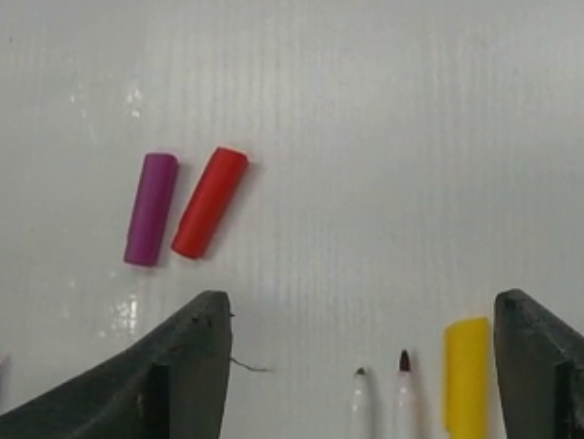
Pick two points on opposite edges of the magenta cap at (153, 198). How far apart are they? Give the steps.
Physical size ≈ 4.1 cm
Edge pixels: (139, 263), (163, 153)
Size in pixels = √((163 - 139)² + (263 - 153)²) = 113 px
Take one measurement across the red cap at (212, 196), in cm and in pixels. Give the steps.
Physical size ≈ 4.1 cm
Edge pixels: (183, 256), (234, 151)
Size in pixels = √((234 - 183)² + (256 - 151)²) = 117 px
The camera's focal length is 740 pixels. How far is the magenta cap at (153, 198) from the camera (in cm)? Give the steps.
Distance from the camera = focal length × physical size / size in pixels = 740 × 4.1 / 113 = 26.8 cm
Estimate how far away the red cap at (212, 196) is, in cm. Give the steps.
Distance from the camera = focal length × physical size / size in pixels = 740 × 4.1 / 117 = 25.9 cm
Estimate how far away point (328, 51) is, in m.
0.261
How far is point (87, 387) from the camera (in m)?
0.096
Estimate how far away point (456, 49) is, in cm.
24.7
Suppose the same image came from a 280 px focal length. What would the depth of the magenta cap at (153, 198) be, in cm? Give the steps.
Distance from the camera = focal length × physical size / size in pixels = 280 × 4.1 / 113 = 10.2 cm
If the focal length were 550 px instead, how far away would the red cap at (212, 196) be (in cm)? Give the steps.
Distance from the camera = focal length × physical size / size in pixels = 550 × 4.1 / 117 = 19.3 cm
